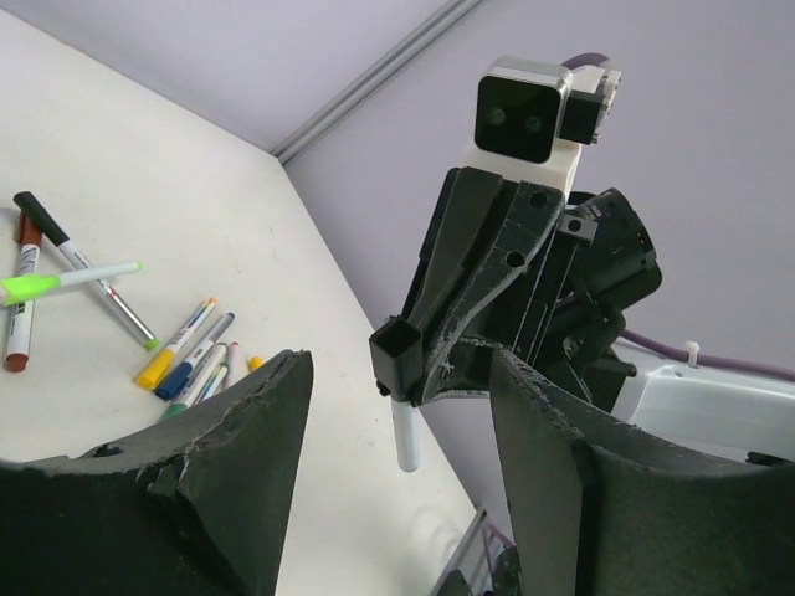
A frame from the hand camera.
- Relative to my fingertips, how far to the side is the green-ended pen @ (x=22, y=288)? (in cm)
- Something like 23.4 cm to the left.
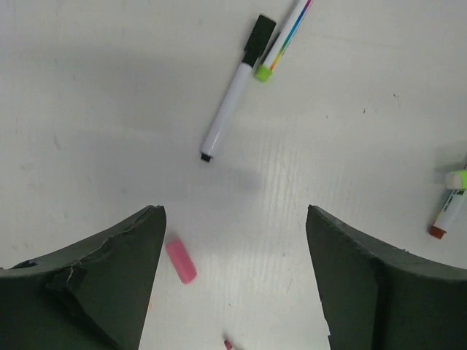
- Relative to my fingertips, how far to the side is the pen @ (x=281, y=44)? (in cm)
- Something like 3.0 cm to the right.
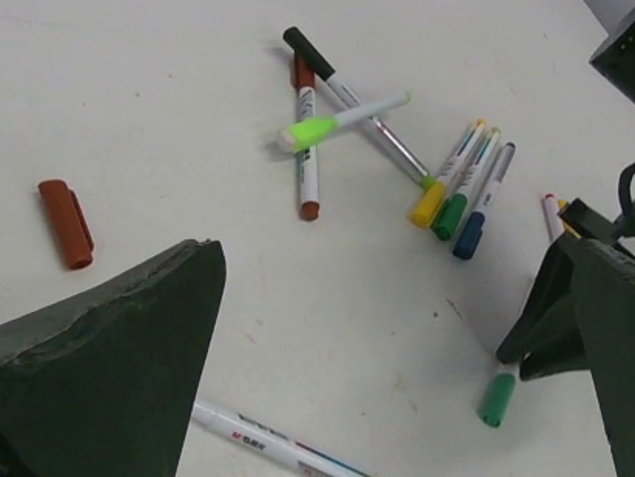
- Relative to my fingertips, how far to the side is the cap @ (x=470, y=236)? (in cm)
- Something like 4.9 cm to the right.
